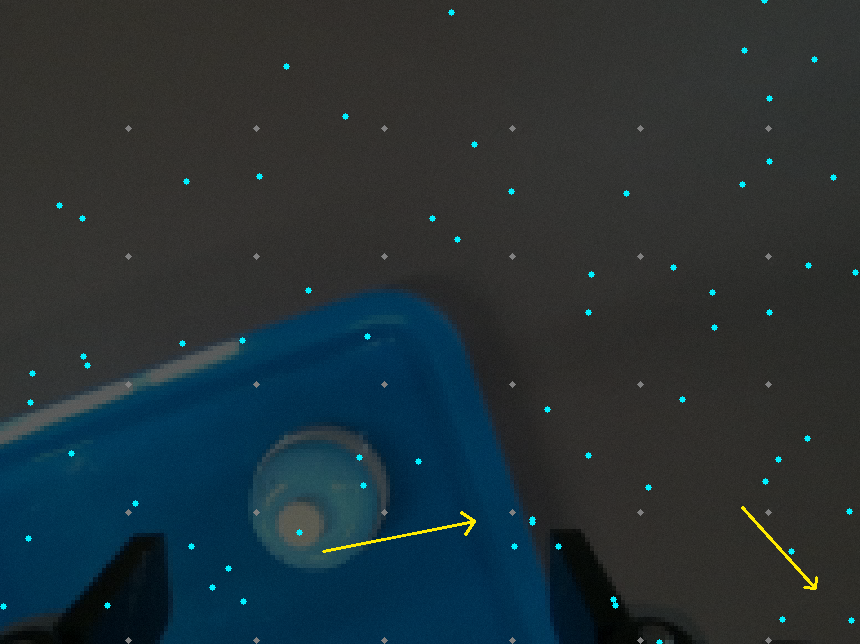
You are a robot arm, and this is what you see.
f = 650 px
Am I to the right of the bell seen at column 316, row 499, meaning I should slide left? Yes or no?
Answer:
Yes
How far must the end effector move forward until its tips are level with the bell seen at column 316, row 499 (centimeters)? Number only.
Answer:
11.4
